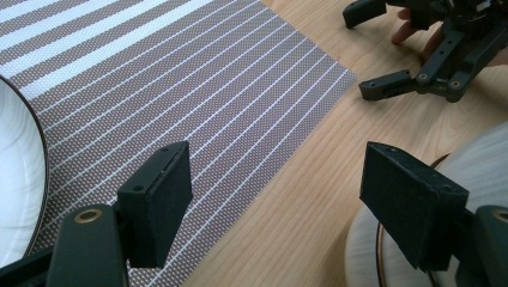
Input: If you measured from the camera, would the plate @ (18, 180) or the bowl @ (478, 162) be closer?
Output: The bowl.
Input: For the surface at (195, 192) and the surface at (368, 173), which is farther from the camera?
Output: The surface at (195, 192).
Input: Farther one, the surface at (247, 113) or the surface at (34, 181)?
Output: The surface at (247, 113).
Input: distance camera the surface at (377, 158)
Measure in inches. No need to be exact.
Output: 4in.
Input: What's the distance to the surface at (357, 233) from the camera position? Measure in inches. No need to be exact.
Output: 6in.
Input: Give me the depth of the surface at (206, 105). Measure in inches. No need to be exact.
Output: 8in.
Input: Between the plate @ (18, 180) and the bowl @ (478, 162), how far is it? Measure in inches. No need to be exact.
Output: 8in.
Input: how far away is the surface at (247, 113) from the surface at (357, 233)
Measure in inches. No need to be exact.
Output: 4in.
